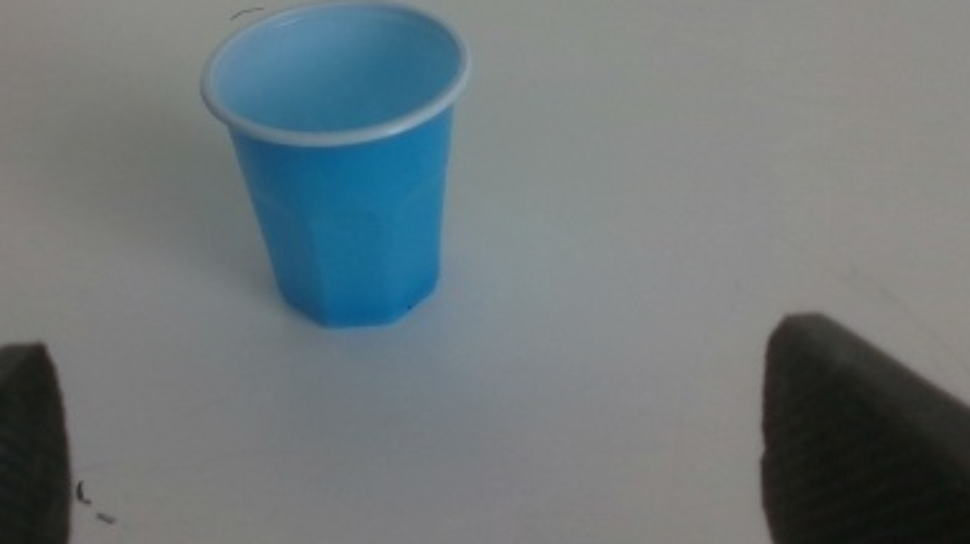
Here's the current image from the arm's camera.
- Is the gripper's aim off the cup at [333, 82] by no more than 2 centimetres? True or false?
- False
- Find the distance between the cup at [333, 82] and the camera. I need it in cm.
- 34.5 centimetres
